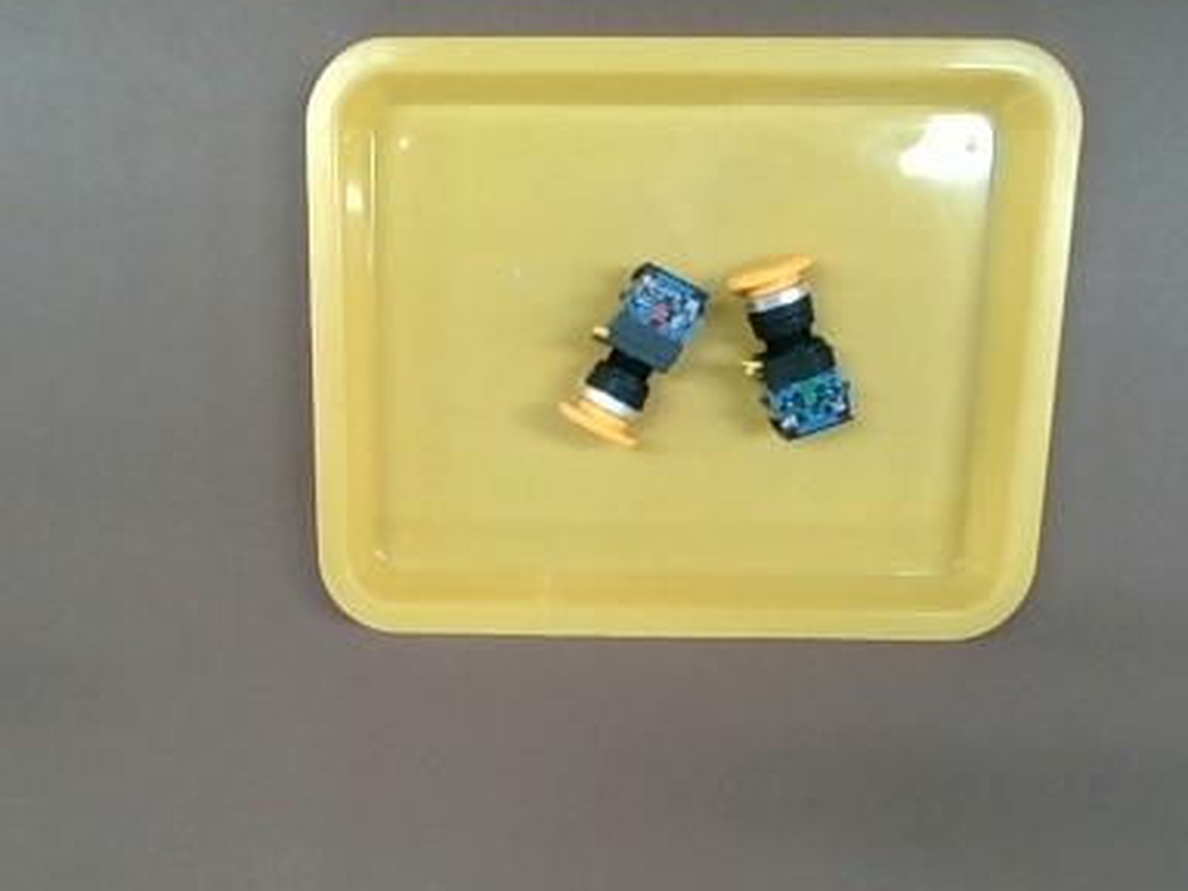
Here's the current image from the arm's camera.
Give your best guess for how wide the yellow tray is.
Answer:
Roughly 332 millimeters.
